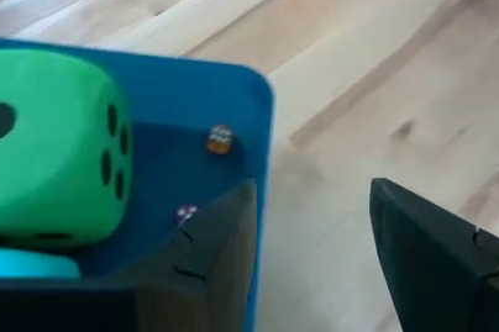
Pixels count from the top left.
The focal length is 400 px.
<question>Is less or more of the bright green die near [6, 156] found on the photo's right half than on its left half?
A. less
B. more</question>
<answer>A</answer>
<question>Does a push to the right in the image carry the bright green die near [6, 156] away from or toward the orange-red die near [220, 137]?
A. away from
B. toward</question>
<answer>B</answer>
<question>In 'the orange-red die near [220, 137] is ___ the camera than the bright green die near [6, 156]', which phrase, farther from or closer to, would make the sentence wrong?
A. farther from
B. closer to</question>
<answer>B</answer>
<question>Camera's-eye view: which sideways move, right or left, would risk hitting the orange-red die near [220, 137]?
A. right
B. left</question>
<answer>B</answer>
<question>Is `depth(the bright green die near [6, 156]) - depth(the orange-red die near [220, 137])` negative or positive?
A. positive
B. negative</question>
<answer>B</answer>
